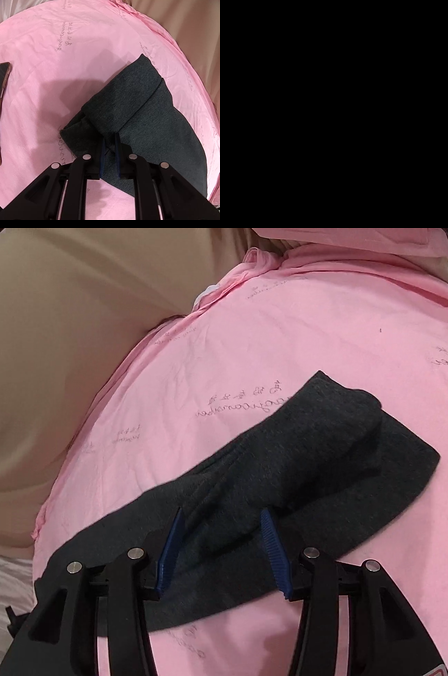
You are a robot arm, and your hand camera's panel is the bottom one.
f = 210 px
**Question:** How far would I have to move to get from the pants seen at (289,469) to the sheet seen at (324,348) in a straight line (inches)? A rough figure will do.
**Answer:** 5 in

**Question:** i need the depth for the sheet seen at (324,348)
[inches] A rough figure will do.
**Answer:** 6 in

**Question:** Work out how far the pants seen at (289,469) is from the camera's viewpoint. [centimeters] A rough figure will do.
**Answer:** 12 cm

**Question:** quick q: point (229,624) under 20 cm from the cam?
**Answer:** Yes

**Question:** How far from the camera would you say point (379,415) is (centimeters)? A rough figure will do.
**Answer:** 10 cm

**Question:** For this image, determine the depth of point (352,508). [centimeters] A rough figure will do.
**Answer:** 10 cm

